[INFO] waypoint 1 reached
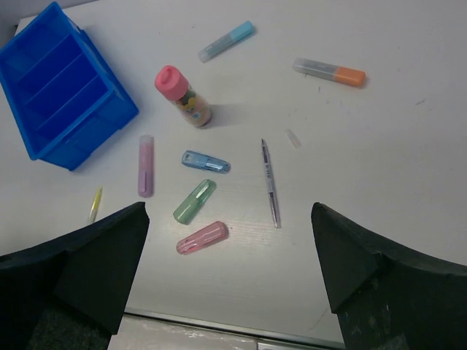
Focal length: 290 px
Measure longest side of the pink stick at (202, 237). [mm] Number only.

89

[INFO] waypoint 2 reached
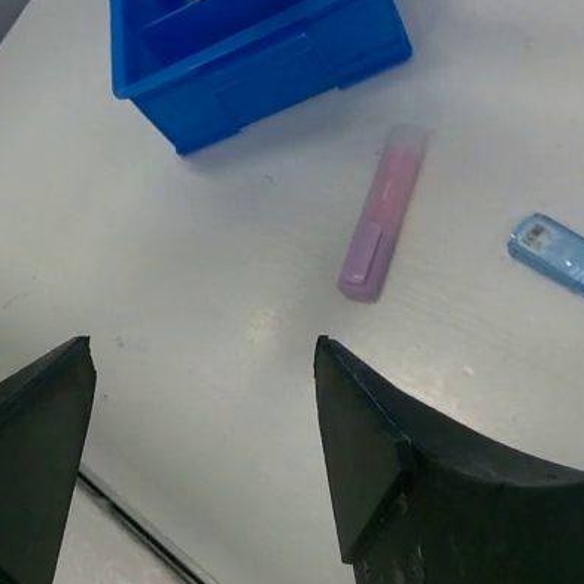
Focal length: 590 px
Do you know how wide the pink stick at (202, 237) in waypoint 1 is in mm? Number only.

28

